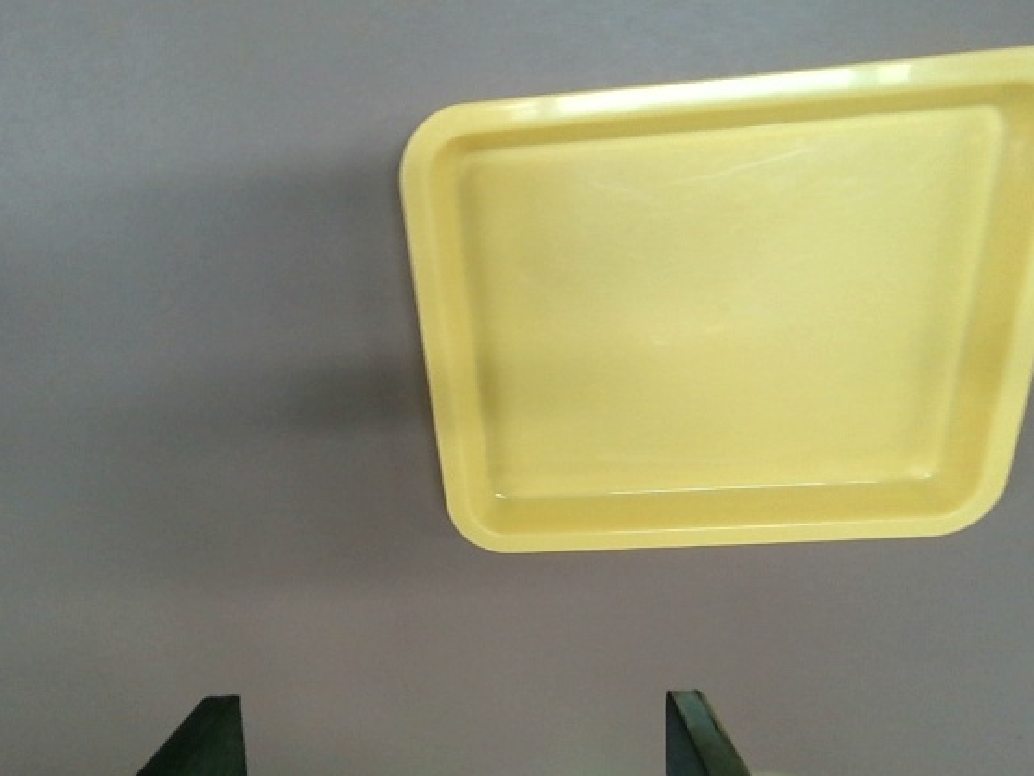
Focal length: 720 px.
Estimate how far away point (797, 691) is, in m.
0.529
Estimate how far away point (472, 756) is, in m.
0.583
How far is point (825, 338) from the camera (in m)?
0.415
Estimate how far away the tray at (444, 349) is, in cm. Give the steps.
True size ≈ 26.3 cm
Edges: (740, 79), (787, 541)
Size in the image = √((787 - 740)² + (541 - 79)²) = 464 px
Distance from the camera = focal length · true size / size in the image = 720 · 26.3 / 464 = 40.8 cm
